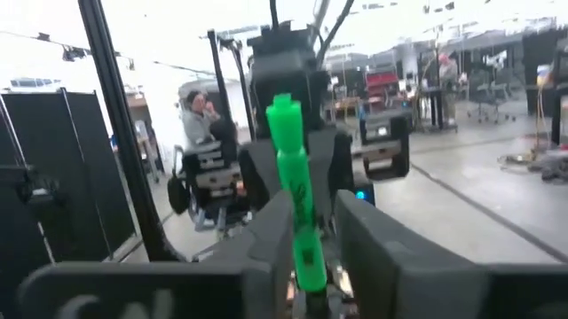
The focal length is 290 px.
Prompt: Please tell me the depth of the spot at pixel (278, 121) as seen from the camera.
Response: ~0.5 feet.

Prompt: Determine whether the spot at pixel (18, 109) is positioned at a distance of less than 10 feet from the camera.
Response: Yes.

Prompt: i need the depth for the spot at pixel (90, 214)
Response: ~9.4 feet.

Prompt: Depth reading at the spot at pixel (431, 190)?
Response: ~11.9 feet.

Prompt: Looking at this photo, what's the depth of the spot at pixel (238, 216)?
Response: ~7.8 feet.

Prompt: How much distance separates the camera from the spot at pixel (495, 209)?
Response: ~9.3 feet.

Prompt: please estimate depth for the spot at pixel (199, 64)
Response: ~16.0 feet.

